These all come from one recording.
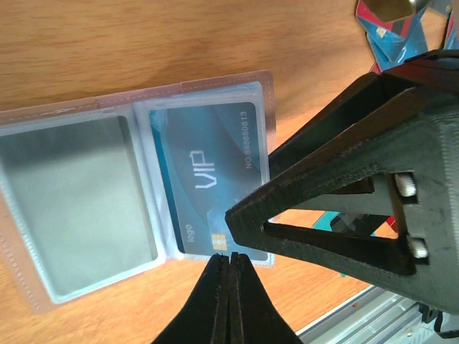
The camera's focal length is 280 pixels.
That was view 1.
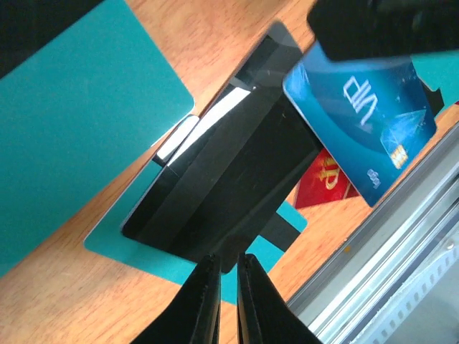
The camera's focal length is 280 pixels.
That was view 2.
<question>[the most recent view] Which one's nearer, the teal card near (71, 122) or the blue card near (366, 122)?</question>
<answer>teal card</answer>
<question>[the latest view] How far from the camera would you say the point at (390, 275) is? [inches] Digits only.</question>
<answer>8.3</answer>
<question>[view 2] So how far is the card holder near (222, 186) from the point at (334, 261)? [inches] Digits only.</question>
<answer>4.9</answer>
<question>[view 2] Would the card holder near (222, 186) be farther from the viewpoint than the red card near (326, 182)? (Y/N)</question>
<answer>N</answer>
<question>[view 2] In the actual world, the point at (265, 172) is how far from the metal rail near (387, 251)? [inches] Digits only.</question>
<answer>5.5</answer>
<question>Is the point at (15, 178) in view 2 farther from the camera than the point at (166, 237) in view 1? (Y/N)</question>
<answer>N</answer>
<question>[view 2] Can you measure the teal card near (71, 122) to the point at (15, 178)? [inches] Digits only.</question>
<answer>0.8</answer>
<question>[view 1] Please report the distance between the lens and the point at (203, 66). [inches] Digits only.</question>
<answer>6.1</answer>
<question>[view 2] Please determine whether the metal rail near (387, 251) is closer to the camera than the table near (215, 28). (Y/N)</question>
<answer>N</answer>
